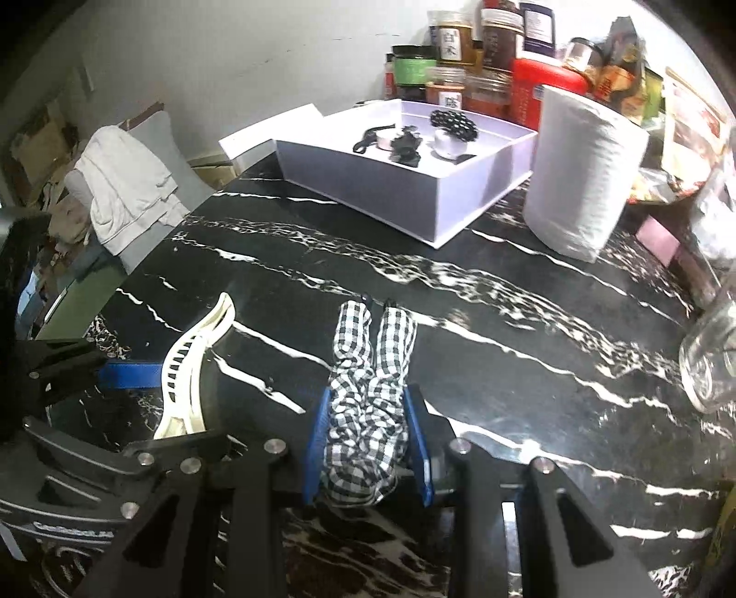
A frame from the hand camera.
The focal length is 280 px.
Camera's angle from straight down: 40°
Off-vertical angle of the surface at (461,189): 0°
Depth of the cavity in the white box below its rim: 5.5 centimeters
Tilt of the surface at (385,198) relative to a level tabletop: 89°
